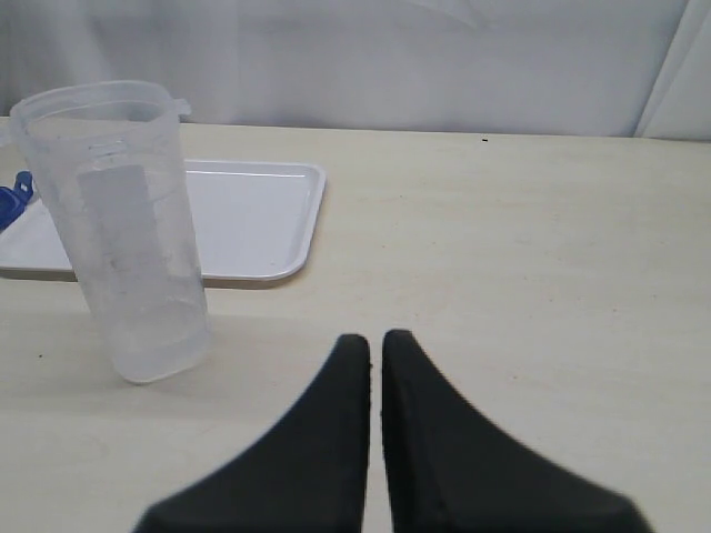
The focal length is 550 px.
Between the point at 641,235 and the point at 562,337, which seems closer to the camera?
the point at 562,337

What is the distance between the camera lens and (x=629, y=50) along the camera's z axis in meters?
0.635

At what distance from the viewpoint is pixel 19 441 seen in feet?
1.044

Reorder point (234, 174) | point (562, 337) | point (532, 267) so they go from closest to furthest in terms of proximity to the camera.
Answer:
point (562, 337) < point (532, 267) < point (234, 174)

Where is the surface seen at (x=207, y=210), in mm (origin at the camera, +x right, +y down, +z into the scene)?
(-141, -33, 525)

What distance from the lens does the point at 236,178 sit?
578mm

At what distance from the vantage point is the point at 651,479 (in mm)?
307

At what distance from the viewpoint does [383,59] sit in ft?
2.166

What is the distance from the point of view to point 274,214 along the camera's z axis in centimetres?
52.2

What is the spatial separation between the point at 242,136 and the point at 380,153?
6.92 inches

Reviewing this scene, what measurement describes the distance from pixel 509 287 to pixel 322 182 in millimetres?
221

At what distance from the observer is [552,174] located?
23.80 inches

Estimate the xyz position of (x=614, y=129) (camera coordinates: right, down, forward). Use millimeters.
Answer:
(325, -143, 688)

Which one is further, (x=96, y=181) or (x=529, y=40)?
(x=529, y=40)

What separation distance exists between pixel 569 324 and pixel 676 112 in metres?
0.402

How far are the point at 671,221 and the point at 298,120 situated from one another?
44.3 cm

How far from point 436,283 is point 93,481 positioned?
0.271m

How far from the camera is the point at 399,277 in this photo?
0.451m

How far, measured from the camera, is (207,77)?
68.3 cm

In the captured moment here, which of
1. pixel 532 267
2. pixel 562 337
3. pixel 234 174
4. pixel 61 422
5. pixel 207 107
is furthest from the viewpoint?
pixel 207 107

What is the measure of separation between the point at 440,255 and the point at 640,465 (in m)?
0.218

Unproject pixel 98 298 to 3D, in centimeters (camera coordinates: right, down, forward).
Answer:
(-14.5, 3.1, 31.4)
